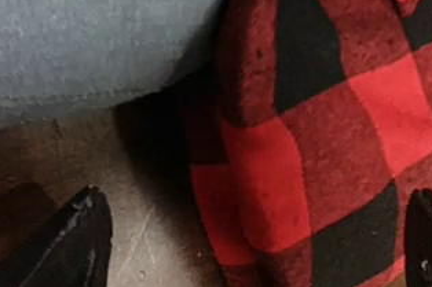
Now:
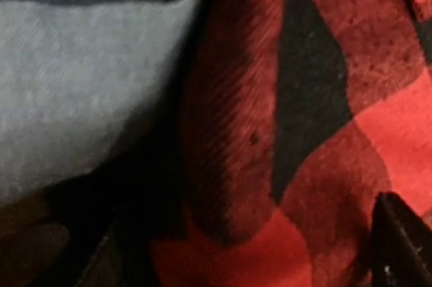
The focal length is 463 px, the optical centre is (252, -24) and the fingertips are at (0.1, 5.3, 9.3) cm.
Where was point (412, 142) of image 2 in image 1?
[396, 107]
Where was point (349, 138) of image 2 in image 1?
[340, 92]
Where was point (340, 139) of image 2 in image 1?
[333, 91]
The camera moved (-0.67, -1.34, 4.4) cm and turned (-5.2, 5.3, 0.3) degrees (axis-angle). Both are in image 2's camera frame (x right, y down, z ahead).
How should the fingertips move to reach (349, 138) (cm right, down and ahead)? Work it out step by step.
In image 1: (340, 92)
Lens distortion: large, but it mostly cancels out here
With the camera's turn undone = (340, 92) rotated by (5.2, -5.3, -0.3) degrees = (296, 47)
Shift in y = 47 - 138 = -91 px
Pixels from centre = 47 - (-24) = 71 px
Depth = (focal length * move down - pixels from centre * move ahead) / shift = (463 * (-1.34) - 71 * 4.4) / (-91) = (-620.42 - 312.4) / (-91) = -932.82 / (-91) = 10.3 cm
Right of the camera: about 2.3 cm
Down from the camera: about 3.8 cm
From the fingertips = (right, down, depth) - fingertips = (2.3, 3.8, 10.3) - (0.1, 5.3, 9.3) = (2.2, -1.5, 1.0) cm
Would the fingertips close on that exact spot? maybe
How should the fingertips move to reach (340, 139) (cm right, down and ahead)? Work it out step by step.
In image 1: (333, 91)
Lens distortion: large, but it mostly cancels out here
With the camera's turn undone = (333, 91) rotated by (5.2, -5.3, -0.3) degrees = (289, 46)
Shift in y = 46 - 139 = -93 px
Pixels from centre = 46 - (-24) = 70 px
Depth = (focal length * move down - pixels from centre * move ahead) / shift = (463 * (-1.34) - 70 * 4.4) / (-93) = (-620.42 - 308) / (-93) = -928.42 / (-93) = 10.0 cm
Right of the camera: about 2.0 cm
Down from the camera: about 3.7 cm
From the fingertips = (right, down, depth) - fingertips = (2.0, 3.7, 10.0) - (0.1, 5.3, 9.3) = (1.9, -1.6, 0.7) cm
Would the fingertips close on that exact spot? maybe
